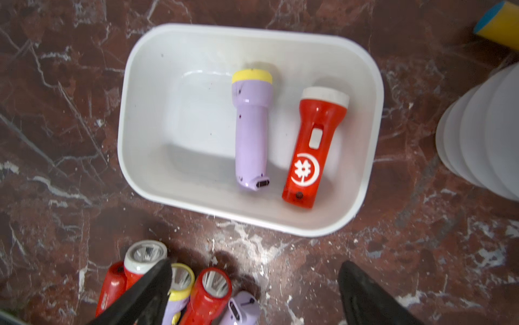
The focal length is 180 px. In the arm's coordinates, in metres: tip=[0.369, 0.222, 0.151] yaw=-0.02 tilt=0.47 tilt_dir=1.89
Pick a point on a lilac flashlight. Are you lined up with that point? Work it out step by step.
Lilac flashlight: pixel (253, 80)
Spot straight below the gripper: (268, 219)
Error right in the picture ≈ -0.018 m
Error up in the picture ≈ 0.129 m
Picture right, in the arm's axes = (cos(yaw), sin(yaw)) = (cos(-0.02), sin(-0.02)) = (1.000, -0.020)
Picture up, in the arm's axes = (-sin(yaw), cos(yaw)) = (0.020, 1.000)
Move = error right × picture right + error up × picture up = -0.018 × (1.000, -0.020) + 0.129 × (0.020, 1.000) = (-0.015, 0.129) m
Target = tip + move = (0.369, 0.222) + (-0.015, 0.129) = (0.354, 0.351) m
Length of the move = √((-0.015)² + 0.129²) = 0.130 m
Lined up (within 0.02 m)? 0.130 ≥ 0.02, so no
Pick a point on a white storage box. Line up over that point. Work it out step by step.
White storage box: pixel (175, 145)
Spot straight below the gripper: (268, 219)
Error right in the picture ≈ -0.131 m
Error up in the picture ≈ 0.070 m
Picture right, in the arm's axes = (cos(yaw), sin(yaw)) = (cos(-0.02), sin(-0.02)) = (1.000, -0.020)
Picture up, in the arm's axes = (-sin(yaw), cos(yaw)) = (0.020, 1.000)
Move = error right × picture right + error up × picture up = -0.131 × (1.000, -0.020) + 0.070 × (0.020, 1.000) = (-0.130, 0.073) m
Target = tip + move = (0.369, 0.222) + (-0.130, 0.073) = (0.239, 0.295) m
Length of the move = √((-0.130)² + 0.073²) = 0.149 m
Lined up already (within 0.02 m)? 0.149 ≥ 0.02, so no
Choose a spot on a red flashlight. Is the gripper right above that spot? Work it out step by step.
Red flashlight: pixel (323, 104)
Spot straight below the gripper: (268, 219)
Error right in the picture ≈ 0.051 m
Error up in the picture ≈ 0.102 m
Picture right, in the arm's axes = (cos(yaw), sin(yaw)) = (cos(-0.02), sin(-0.02)) = (1.000, -0.020)
Picture up, in the arm's axes = (-sin(yaw), cos(yaw)) = (0.020, 1.000)
Move = error right × picture right + error up × picture up = 0.051 × (1.000, -0.020) + 0.102 × (0.020, 1.000) = (0.053, 0.101) m
Target = tip + move = (0.369, 0.222) + (0.053, 0.101) = (0.422, 0.323) m
Length of the move = √(0.053² + 0.101²) = 0.114 m
Lined up (within 0.02 m)? 0.114 ≥ 0.02, so no
